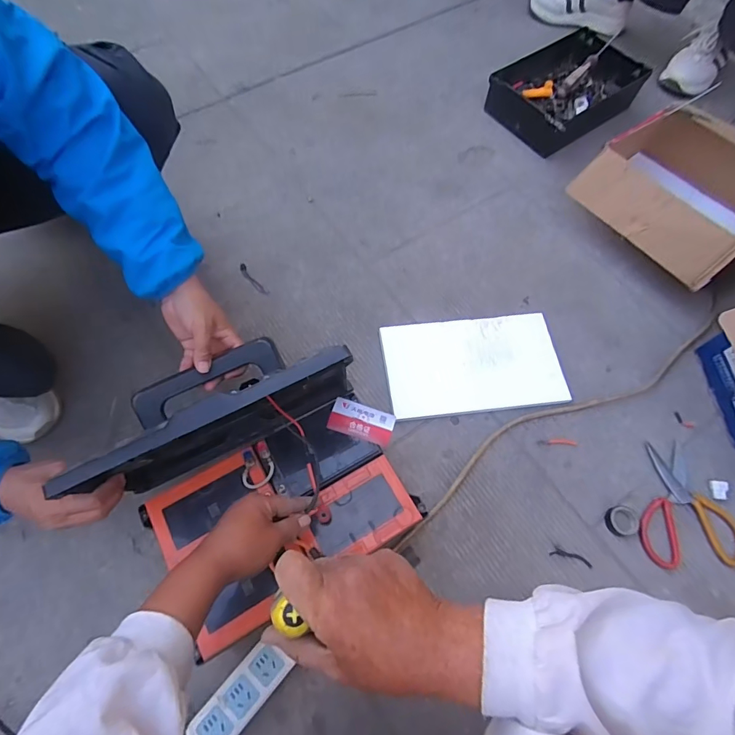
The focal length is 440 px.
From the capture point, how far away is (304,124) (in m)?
1.046

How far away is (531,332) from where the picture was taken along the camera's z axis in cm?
81.1

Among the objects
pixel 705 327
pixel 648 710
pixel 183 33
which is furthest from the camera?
pixel 183 33

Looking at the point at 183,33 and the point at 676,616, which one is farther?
the point at 183,33

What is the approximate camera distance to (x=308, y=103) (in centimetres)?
109.2

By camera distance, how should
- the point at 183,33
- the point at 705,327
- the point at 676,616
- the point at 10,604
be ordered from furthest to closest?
the point at 183,33, the point at 705,327, the point at 10,604, the point at 676,616

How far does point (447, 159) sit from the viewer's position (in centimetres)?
102.6

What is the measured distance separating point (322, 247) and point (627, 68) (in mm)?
899

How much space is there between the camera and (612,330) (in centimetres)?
85.4

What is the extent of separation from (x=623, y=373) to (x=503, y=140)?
63.5 centimetres

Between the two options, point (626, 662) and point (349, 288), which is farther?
point (349, 288)

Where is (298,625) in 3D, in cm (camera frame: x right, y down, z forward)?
(-4.7, 17.5, 29.7)

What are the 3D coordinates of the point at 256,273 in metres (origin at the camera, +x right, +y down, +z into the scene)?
(-0.223, -0.190, 0.877)

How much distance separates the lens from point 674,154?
0.975 meters

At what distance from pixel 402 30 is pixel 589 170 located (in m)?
0.840

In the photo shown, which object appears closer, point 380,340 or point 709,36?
point 380,340

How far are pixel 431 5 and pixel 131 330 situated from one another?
1.355 m

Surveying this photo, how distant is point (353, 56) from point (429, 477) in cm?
119.7

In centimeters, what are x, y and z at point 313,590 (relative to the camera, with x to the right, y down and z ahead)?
(-3.7, 15.0, 29.4)

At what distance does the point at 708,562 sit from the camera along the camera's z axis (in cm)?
68.0

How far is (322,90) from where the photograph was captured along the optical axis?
3.715 ft

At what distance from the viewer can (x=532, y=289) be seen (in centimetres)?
87.2

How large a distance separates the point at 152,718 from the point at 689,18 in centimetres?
193.8
